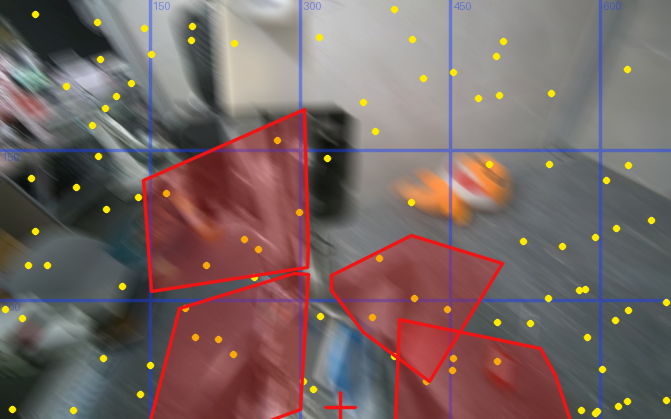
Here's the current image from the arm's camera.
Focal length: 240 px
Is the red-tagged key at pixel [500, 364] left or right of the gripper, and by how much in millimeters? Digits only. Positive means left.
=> -262
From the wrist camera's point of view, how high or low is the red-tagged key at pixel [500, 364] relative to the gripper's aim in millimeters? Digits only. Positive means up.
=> -251
